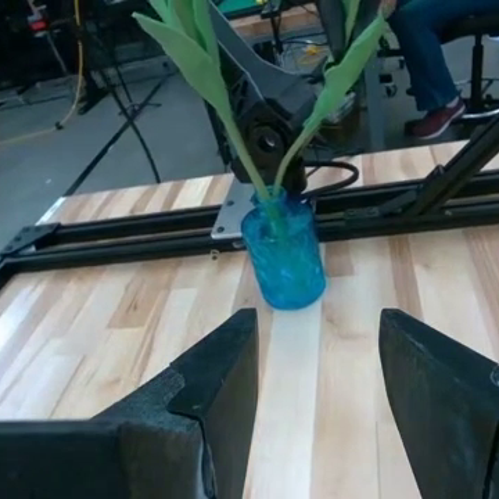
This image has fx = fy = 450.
Input: How far must you still advance to be level with the blue vase?
Output: approx. 10.8 in
Input: For alignment with the blue vase, what lateral step should the arm take?
Output: 0.3 in to the left
